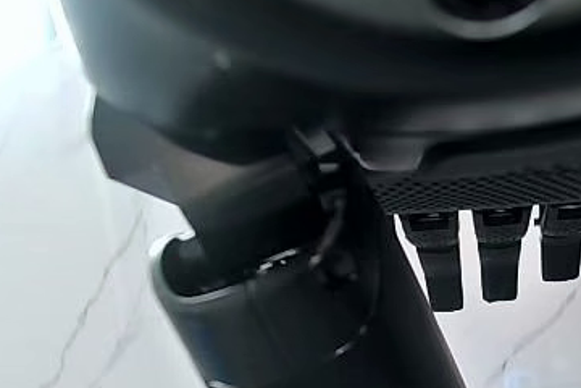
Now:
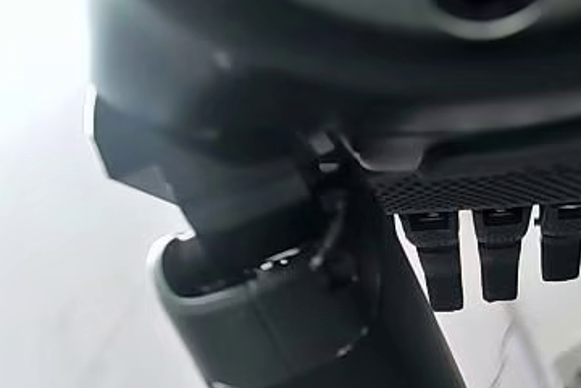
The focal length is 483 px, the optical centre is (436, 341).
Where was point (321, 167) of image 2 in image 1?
on the gripper
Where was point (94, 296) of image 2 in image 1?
hidden
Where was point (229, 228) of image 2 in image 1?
on the gripper
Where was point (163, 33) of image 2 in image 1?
on the gripper
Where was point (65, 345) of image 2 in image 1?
hidden
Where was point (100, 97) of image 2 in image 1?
on the gripper
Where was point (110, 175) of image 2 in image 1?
on the gripper
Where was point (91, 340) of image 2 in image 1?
hidden
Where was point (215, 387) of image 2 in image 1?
on the gripper
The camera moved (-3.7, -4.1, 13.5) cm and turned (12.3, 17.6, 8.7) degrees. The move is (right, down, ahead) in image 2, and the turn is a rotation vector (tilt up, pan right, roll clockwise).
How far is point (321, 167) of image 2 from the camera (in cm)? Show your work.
In image 1: it moves with the camera, so can't triangulate
Estimated depth ≈ 6.2 cm
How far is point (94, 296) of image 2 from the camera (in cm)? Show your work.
In image 1: hidden, so can't triangulate
Estimated depth ≈ 64.8 cm
